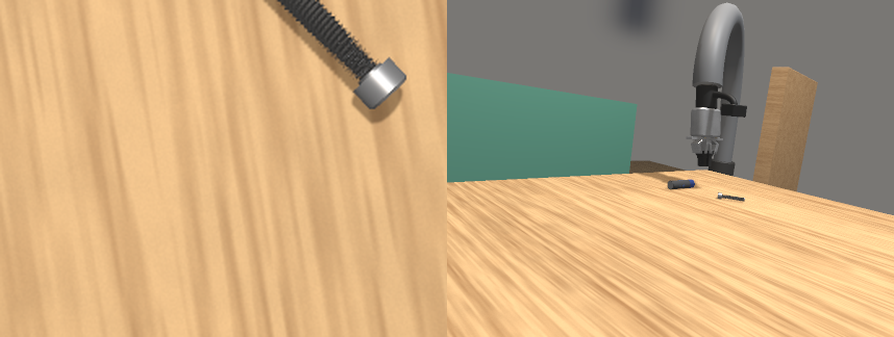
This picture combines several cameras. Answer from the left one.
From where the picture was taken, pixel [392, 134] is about 158 mm away.
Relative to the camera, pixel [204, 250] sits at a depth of 158 mm.
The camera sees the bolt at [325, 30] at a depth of 152 mm.
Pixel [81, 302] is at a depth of 158 mm.
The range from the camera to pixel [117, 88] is 161 mm.
